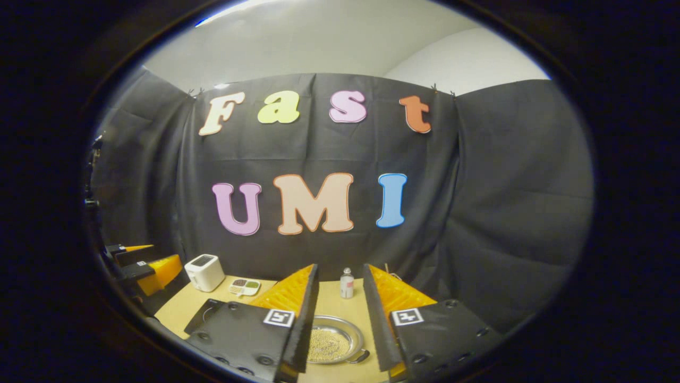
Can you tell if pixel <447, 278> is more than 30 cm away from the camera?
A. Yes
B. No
A.
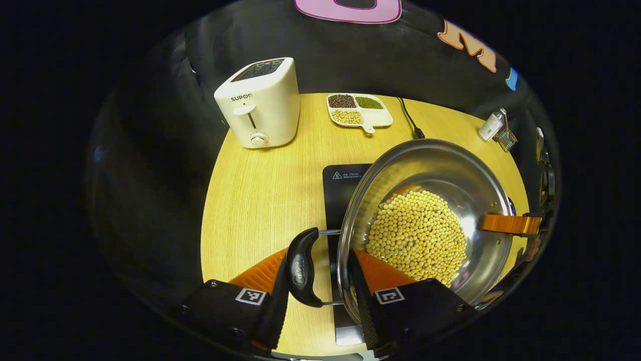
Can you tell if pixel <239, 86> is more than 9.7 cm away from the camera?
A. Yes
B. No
A.
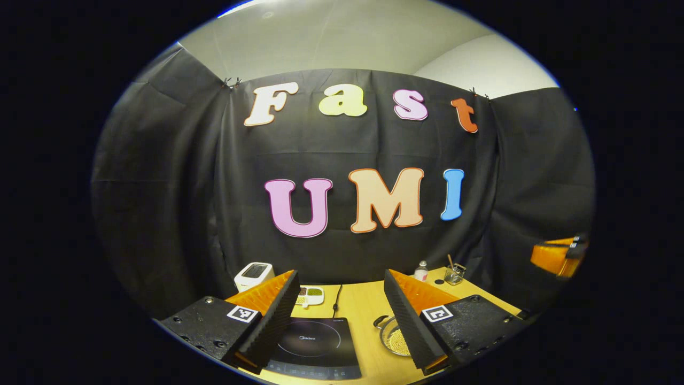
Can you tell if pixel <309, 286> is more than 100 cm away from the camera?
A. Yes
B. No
B.
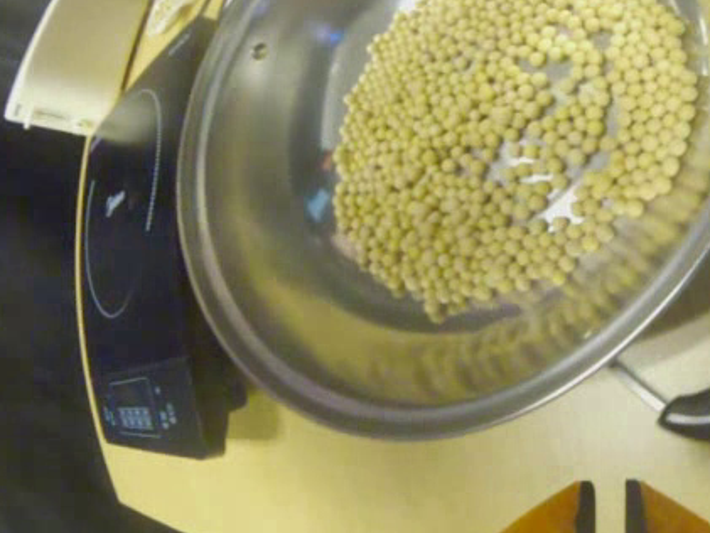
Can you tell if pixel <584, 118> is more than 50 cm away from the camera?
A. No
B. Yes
A.
